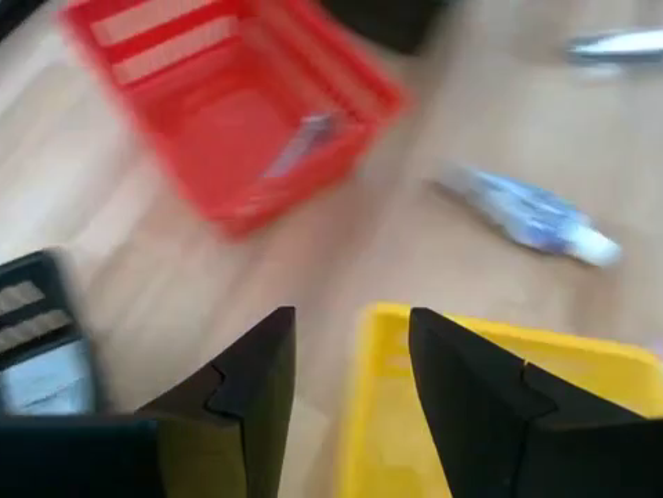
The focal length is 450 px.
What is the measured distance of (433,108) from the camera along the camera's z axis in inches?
11.21

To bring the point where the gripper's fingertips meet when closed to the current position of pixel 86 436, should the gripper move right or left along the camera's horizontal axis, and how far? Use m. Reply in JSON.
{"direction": "left", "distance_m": 0.025}

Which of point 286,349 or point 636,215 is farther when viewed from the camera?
point 636,215

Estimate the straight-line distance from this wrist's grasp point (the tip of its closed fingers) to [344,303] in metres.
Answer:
0.115

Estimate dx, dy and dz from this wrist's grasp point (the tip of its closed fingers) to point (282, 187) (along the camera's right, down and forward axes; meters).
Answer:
(-0.030, -0.050, 0.106)

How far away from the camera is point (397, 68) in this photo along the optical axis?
0.297 metres

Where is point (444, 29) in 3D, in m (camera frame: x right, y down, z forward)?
(0.079, -0.153, 0.316)

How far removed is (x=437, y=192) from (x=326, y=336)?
10.5 centimetres

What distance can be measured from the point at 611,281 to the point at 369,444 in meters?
0.156

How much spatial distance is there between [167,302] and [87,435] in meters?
0.193

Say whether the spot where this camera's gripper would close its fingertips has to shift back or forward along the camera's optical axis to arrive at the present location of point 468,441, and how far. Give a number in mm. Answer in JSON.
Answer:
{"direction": "back", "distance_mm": 34}

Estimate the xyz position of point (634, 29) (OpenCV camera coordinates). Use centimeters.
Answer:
(22.0, -15.9, 33.3)

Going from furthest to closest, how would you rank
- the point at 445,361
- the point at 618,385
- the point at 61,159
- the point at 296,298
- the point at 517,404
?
the point at 61,159, the point at 296,298, the point at 618,385, the point at 445,361, the point at 517,404

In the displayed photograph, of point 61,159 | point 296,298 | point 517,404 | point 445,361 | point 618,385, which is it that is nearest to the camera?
point 517,404

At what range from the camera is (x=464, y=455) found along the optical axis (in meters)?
0.077

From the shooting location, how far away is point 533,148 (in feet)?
0.910

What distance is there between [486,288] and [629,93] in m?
0.185

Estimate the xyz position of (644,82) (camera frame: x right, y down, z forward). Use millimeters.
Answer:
(212, -113, 310)

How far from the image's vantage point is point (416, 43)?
29.2 centimetres

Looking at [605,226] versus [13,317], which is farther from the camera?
[605,226]

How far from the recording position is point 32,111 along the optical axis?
259 millimetres

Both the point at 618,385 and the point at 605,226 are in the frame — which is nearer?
the point at 618,385

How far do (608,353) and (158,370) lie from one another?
0.187 metres

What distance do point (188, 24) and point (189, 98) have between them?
43 millimetres

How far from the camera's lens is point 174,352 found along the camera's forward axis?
207mm

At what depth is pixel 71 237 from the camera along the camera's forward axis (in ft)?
0.745

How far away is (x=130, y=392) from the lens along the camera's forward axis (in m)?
0.198
